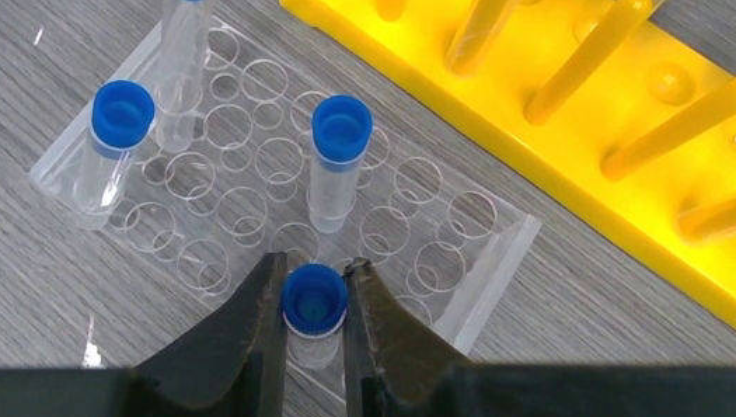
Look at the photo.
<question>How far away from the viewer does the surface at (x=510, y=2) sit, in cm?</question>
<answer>17 centimetres.</answer>
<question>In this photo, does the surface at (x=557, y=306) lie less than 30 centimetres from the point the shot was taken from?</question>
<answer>Yes.</answer>
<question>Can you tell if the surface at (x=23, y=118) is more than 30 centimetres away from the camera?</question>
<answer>No.</answer>
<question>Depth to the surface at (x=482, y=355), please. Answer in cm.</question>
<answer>20 centimetres.</answer>
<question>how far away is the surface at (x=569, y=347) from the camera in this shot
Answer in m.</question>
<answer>0.21 metres.</answer>
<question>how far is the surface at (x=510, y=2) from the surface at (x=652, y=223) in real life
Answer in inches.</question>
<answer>4 inches.</answer>
